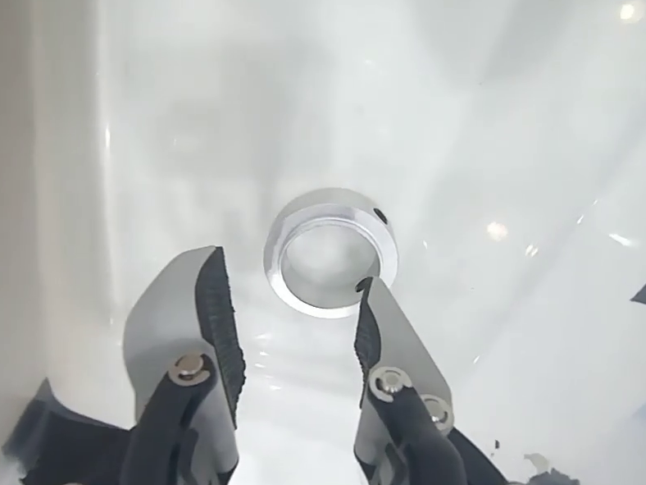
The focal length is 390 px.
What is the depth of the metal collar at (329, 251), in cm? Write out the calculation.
True size ≈ 5.1 cm
Endpoints: (276, 293), (381, 211)
Size in the image = √((381 - 276)² + (293 - 211)²) = 133 px
Depth = focal length × true size / size in the image = 390 × 5.1 / 133 = 15.0 cm
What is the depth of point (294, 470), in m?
0.249
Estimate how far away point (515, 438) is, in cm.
14.7
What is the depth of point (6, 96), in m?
0.111
